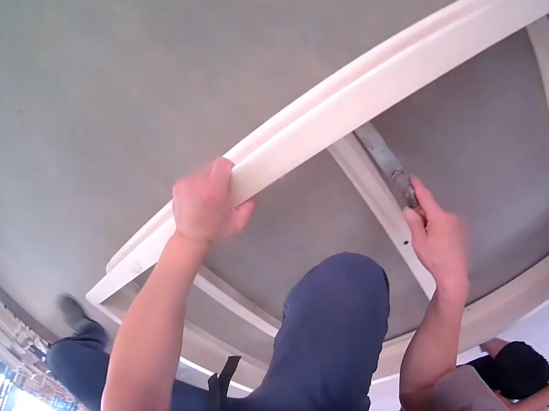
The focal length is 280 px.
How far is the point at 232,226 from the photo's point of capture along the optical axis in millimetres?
360

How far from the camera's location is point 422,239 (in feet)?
1.078

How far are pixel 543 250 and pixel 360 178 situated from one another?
2.601ft

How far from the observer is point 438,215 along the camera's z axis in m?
0.325

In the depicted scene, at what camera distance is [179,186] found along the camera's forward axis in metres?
0.352

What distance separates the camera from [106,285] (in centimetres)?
57.1

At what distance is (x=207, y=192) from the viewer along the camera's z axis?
1.109 feet

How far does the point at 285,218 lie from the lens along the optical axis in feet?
1.812

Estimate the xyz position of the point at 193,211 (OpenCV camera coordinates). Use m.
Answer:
(-0.104, 0.009, 0.344)

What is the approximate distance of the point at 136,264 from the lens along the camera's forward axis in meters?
0.488

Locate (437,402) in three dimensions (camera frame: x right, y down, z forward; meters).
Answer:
(0.212, 0.268, 0.245)

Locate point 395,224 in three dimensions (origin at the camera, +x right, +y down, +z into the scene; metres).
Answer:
(0.228, 0.037, 0.481)

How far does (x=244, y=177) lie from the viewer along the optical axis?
1.135 feet

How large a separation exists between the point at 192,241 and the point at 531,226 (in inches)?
32.10
